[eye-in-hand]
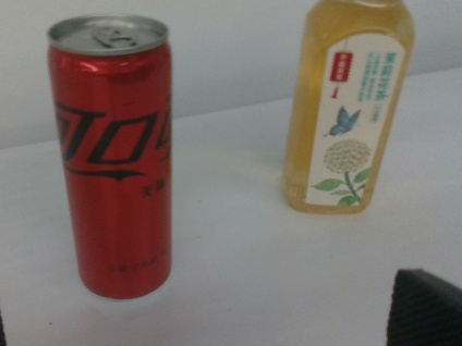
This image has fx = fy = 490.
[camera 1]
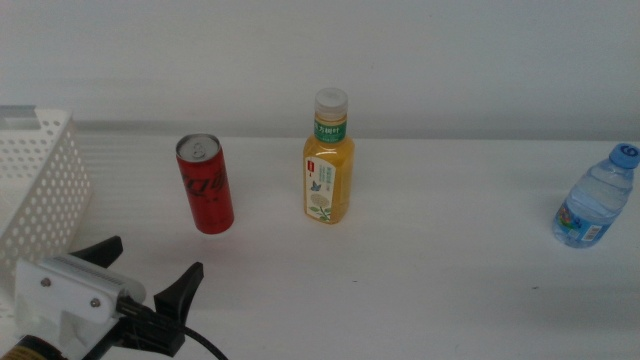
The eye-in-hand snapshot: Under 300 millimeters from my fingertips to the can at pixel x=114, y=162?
yes
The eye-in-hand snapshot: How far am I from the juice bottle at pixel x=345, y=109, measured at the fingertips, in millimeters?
approx. 224 millimeters
